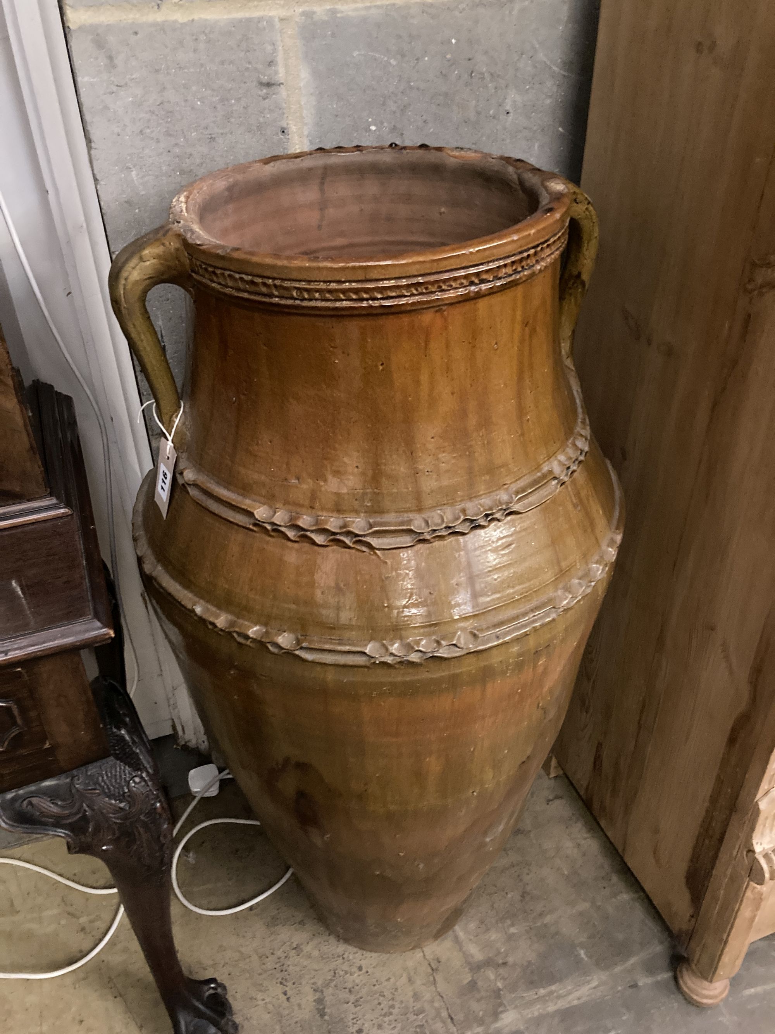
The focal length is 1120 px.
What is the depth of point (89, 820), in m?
1.222
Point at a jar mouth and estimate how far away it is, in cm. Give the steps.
Position in the image: (366, 207)
Endpoints: (171, 216), (564, 194)
Apparent size = sqrt((564 - 171)^2 + (216 - 194)^2) = 394 px
Physical size: about 48.0 cm
Distance from the camera = focal length * physical size / apparent size = 1120 * 48.0 / 394 = 136.4 cm
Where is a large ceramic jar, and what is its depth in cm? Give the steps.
Position in the image: (378, 507)
Endpoints: (366, 153), (397, 947)
Apparent size = sqrt((397 - 366)^2 + (947 - 153)^2) = 795 px
Physical size: about 83.6 cm
Distance from the camera = focal length * physical size / apparent size = 1120 * 83.6 / 795 = 117.8 cm
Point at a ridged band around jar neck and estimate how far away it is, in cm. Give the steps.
Position in the image: (374, 273)
Endpoints: (188, 248), (566, 236)
Apparent size = sqrt((566 - 188)^2 + (248 - 236)^2) = 378 px
Physical size: about 36.1 cm
Distance from the camera = focal length * physical size / apparent size = 1120 * 36.1 / 378 = 107.0 cm
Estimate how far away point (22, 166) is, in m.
1.447
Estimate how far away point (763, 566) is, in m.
1.327
